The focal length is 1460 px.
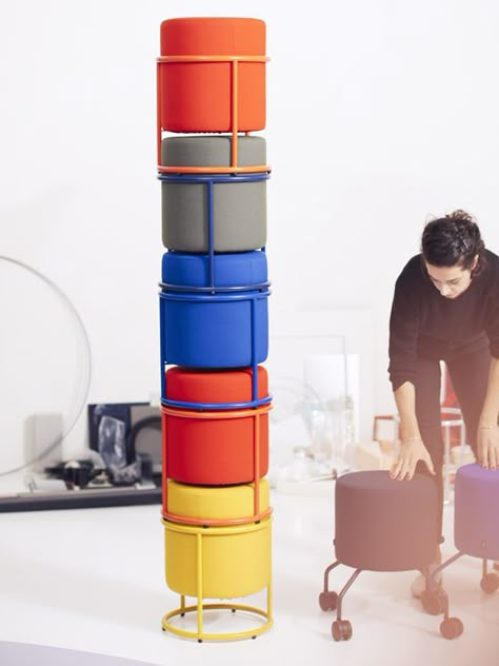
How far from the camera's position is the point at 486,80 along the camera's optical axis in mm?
6301

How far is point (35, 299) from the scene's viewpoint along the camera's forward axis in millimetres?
6098

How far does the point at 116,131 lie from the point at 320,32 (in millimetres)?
965

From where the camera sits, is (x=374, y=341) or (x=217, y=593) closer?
(x=217, y=593)

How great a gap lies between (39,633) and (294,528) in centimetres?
146

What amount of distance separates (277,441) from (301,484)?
0.86ft

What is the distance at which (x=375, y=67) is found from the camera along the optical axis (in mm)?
6227

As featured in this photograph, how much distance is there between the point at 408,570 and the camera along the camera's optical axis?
4.57m

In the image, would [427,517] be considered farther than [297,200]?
No

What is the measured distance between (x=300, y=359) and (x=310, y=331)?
0.13 m

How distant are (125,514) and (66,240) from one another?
3.92 feet

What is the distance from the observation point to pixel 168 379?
4.20 m

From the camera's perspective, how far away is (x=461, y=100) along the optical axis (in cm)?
630

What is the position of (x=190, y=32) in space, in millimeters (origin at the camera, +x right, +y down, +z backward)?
(-163, -825, -4004)

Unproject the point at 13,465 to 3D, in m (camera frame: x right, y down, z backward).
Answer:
(-0.99, 0.55, -6.12)

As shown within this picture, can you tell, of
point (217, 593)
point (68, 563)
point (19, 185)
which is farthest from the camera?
point (19, 185)

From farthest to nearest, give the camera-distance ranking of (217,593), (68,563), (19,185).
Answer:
(19,185) > (68,563) > (217,593)

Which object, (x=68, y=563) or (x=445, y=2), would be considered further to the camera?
(x=445, y=2)

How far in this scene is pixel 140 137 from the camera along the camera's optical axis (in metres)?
6.10

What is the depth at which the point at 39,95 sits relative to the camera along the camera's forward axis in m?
6.04

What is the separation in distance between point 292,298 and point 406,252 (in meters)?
0.54

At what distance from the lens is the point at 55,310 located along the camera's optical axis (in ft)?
20.0

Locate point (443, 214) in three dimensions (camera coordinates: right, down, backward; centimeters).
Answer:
(83, -51, -627)
